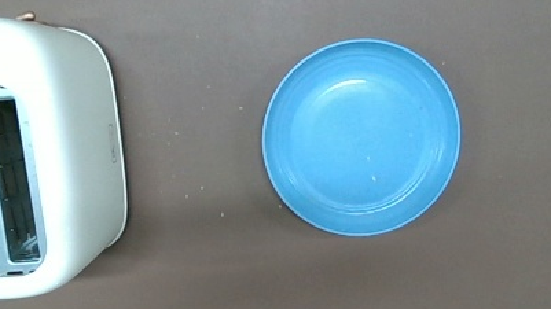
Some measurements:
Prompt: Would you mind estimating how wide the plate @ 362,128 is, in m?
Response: The estimated width of the plate @ 362,128 is 0.20 m.

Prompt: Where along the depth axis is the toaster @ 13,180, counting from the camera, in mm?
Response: The range from the camera to the toaster @ 13,180 is 425 mm.

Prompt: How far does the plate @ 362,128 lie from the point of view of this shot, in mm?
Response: Measured from the camera, the plate @ 362,128 is 549 mm away.

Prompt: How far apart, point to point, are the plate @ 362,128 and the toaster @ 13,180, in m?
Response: Measured in 3D, the distance from the plate @ 362,128 to the toaster @ 13,180 is 0.33 m.

